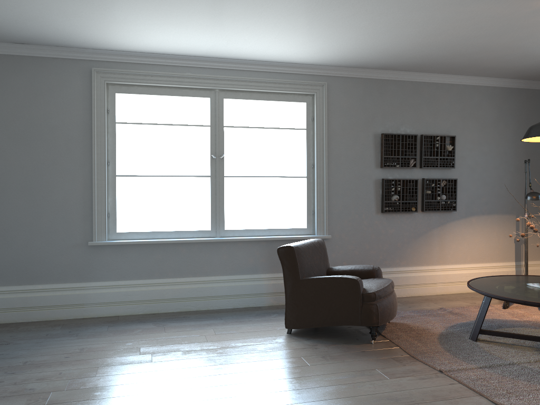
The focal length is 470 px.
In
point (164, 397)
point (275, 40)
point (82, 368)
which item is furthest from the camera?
point (275, 40)

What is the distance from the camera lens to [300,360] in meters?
3.47

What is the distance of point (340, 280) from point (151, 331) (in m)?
1.79

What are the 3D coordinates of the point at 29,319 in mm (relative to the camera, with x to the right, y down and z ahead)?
(-2384, 1194, 4641)

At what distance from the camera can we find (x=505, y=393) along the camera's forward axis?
2844 millimetres

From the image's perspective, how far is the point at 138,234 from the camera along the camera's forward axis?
4.99 m

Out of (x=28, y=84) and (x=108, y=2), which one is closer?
(x=108, y=2)

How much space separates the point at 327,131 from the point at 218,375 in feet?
10.4

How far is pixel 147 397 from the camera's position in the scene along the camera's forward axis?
9.32 ft

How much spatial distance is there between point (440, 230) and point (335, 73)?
235 centimetres

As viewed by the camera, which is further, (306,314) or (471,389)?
(306,314)

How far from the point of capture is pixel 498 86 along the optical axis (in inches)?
240

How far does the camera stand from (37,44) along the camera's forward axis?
4605 mm

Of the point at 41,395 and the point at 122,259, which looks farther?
the point at 122,259

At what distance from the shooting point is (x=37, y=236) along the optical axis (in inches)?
185

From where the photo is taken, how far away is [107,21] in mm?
4028

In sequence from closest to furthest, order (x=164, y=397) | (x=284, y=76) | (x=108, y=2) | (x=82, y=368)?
(x=164, y=397)
(x=82, y=368)
(x=108, y=2)
(x=284, y=76)

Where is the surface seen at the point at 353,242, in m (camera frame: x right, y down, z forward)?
(0.99, 0.51, 5.57)

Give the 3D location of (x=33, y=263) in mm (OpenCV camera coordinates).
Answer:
(-2371, 641, 4689)

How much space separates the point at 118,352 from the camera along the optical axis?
370 centimetres

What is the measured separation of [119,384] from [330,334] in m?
1.87

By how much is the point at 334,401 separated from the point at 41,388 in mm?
1848

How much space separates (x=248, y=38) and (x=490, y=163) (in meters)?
3.62
